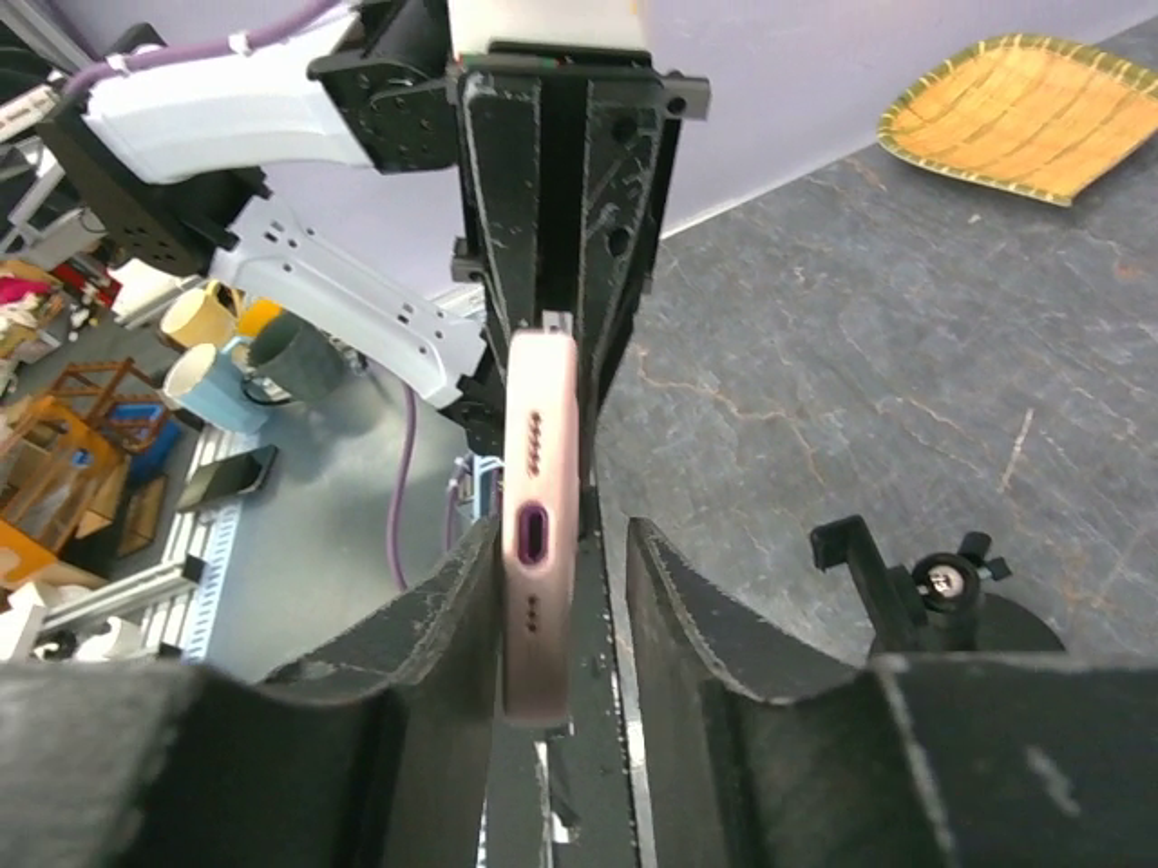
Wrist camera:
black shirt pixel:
not in the image
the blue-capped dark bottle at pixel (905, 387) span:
blue-capped dark bottle not found
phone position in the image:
(540, 489)
